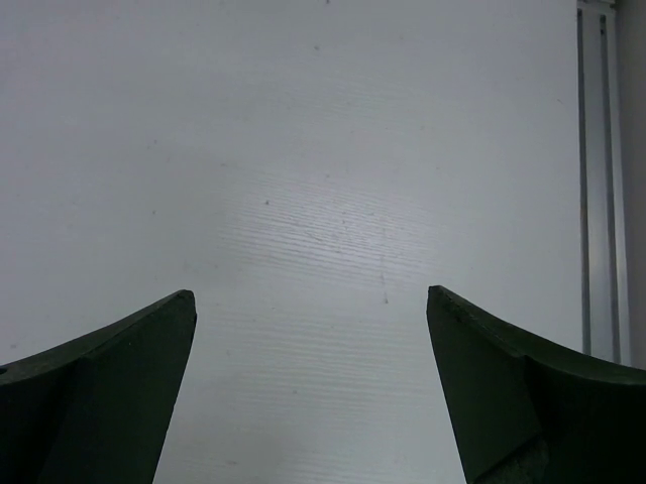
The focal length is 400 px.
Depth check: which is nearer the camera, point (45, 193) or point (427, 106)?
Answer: Point (45, 193)
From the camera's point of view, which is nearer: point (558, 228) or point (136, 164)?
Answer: Point (136, 164)
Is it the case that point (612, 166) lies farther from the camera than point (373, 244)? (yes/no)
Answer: Yes
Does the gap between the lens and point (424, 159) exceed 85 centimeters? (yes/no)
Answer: No
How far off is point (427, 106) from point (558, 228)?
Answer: 16.2 centimeters
